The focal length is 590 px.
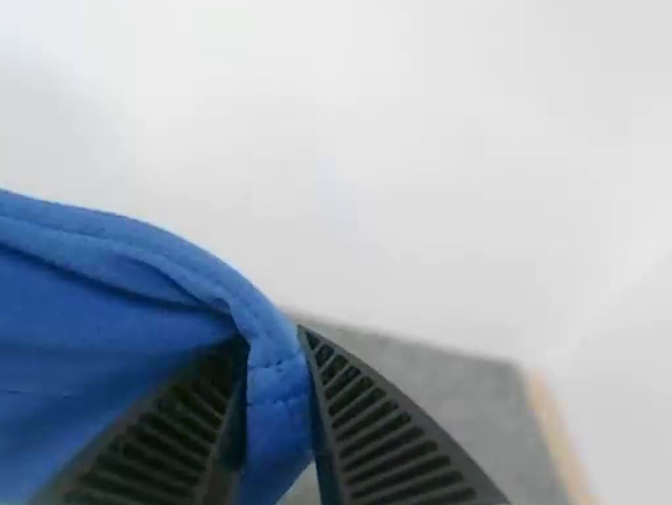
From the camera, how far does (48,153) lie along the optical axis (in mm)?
511

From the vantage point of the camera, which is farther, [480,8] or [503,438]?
[503,438]

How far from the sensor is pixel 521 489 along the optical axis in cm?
58.1

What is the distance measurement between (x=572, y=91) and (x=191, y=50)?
1.102 ft

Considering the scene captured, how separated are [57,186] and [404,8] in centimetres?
33.9

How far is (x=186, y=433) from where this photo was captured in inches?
3.76

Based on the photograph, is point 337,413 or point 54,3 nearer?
point 337,413

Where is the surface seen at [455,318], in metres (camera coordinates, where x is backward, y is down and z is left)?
(-0.698, 0.078, -0.140)

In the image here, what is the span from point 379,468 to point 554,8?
49.2cm

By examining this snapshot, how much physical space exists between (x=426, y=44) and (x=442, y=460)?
456 mm

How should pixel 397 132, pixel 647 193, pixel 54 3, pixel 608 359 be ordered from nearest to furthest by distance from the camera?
pixel 54 3
pixel 397 132
pixel 647 193
pixel 608 359

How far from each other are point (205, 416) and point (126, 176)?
473 mm

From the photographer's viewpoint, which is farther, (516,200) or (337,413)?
(516,200)

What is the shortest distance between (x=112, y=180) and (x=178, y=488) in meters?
0.494

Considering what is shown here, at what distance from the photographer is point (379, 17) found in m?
0.476

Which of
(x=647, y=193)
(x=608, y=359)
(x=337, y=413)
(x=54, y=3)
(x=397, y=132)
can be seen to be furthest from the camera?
(x=608, y=359)

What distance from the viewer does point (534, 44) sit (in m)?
0.505

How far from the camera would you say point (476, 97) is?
52.9 centimetres

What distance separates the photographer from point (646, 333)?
0.677 meters

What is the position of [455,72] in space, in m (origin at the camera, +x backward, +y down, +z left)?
(-0.512, -0.155, -0.103)

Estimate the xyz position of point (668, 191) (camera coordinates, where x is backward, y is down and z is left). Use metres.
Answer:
(-0.626, -0.064, -0.348)

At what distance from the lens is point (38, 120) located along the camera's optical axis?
1.615 ft

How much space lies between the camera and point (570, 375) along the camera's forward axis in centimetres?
75.4
